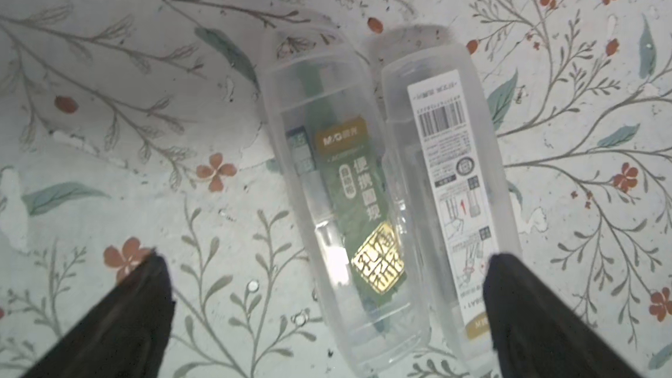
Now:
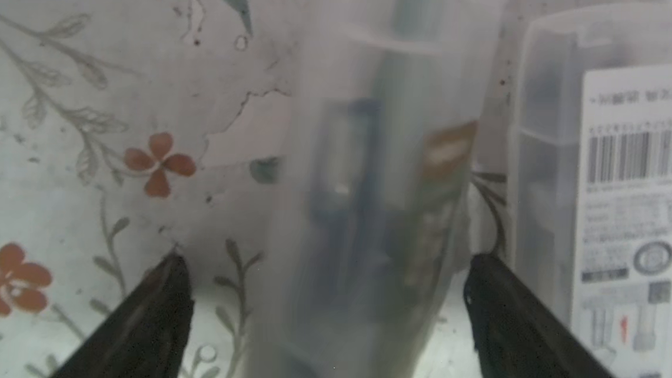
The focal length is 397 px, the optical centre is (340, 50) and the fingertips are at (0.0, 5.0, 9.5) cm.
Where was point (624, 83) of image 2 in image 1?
[425, 87]
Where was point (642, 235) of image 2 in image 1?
[456, 156]
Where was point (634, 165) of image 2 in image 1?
[442, 123]
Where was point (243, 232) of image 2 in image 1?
[267, 203]
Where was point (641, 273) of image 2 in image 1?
[462, 175]
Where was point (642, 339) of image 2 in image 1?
[473, 210]
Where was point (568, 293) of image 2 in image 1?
[431, 194]
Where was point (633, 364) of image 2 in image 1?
[473, 224]
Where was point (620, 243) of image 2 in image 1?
[447, 162]
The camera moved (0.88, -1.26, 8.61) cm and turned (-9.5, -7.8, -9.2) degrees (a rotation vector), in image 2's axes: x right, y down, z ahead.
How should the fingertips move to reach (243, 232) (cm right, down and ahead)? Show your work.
In image 1: (267, 203)
Lens distortion: small
Without the rotation = (267, 203) rotated by (9.5, 7.8, 9.2) degrees = (307, 121)
Parallax in y = 121 - 232 = -111 px
Pixels from centre = 121 - 50 = 71 px
Depth = (focal length * move down - pixels from centre * move ahead) / parallax = (397 * (-1.26) - 71 * 8.61) / (-111) = (-500.22 - 611.31) / (-111) = -1111.53 / (-111) = 10.0 cm
Right of the camera ~ -2.4 cm
Down from the camera ~ 4.3 cm
Offset = (right, down, depth) - fingertips = (-2.4, 4.3, 10.0) - (0.0, 5.0, 9.5) = (-2.4, -0.7, 0.5) cm
Between the fingers? maybe
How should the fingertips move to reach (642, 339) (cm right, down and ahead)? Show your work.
In image 1: (473, 210)
Lens distortion: small
Without the rotation = (473, 210) rotated by (9.5, 7.8, 9.2) degrees = (504, 167)
Parallax in y = 167 - 339 = -172 px
Pixels from centre = 167 - 50 = 117 px
Depth = (focal length * move down - pixels from centre * move ahead) / parallax = (397 * (-1.26) - 117 * 8.61) / (-172) = (-500.22 - 1007.37) / (-172) = -1507.59 / (-172) = 8.8 cm
Right of the camera ~ 6.8 cm
Down from the camera ~ 6.0 cm
Offset = (right, down, depth) - fingertips = (6.8, 6.0, 8.8) - (0.0, 5.0, 9.5) = (6.8, 1.0, -0.7) cm
Between the fingers? no
